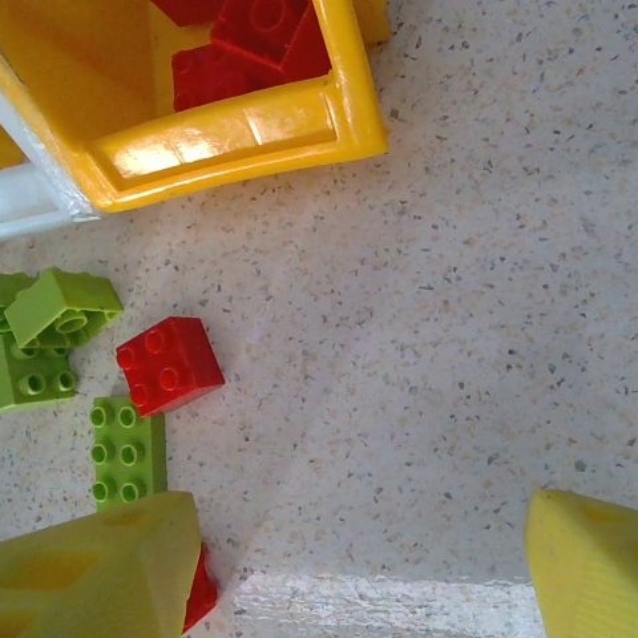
Input: Were the photo reflected across its vertical midline, where would the red lego block located at (169, 364) end up, left or right?
Output: right
Input: Should a rope on the red lego block located at (169, 364) be pulled leftwards to centre it in the frame?
Output: no
